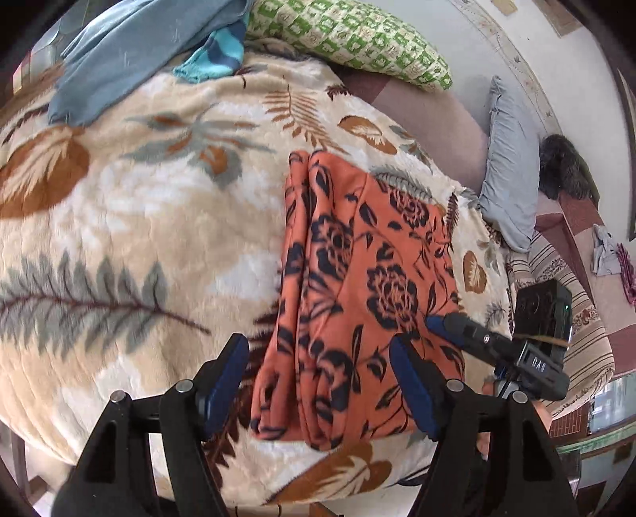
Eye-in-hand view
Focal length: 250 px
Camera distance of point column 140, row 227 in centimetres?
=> about 13.4 cm
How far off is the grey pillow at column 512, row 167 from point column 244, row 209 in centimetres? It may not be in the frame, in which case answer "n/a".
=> about 77.2 cm
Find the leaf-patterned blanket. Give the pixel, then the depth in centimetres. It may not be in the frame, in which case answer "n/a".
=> column 139, row 222, 13.5 cm
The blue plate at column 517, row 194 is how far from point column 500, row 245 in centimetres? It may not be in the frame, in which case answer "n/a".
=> n/a
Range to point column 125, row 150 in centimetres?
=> about 14.5 cm
